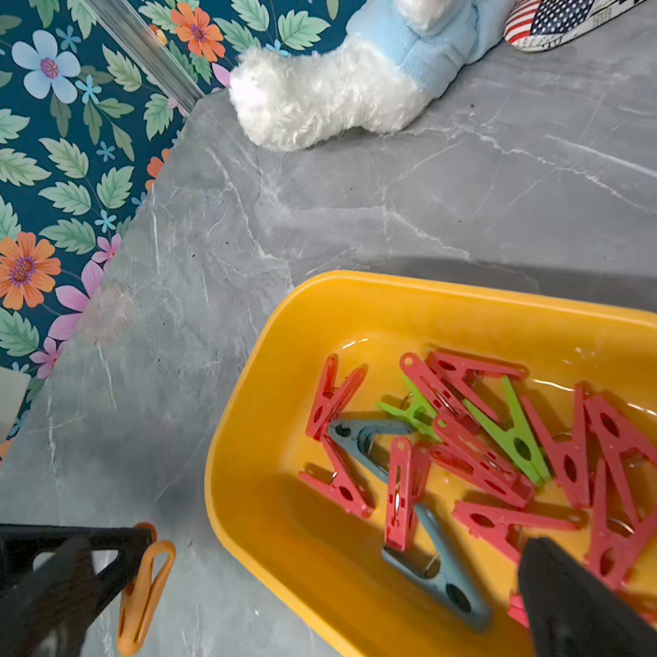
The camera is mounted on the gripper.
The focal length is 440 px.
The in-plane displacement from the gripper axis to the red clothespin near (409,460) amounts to 61 mm right and 86 mm down.
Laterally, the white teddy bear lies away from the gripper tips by 89 mm right.
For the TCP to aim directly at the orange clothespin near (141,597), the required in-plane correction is 79 mm left and 131 mm down.
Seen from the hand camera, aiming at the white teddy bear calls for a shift up.
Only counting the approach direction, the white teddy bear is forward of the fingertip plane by 288 mm.
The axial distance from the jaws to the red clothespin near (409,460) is 119 mm.
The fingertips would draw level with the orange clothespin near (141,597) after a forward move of 74 mm.
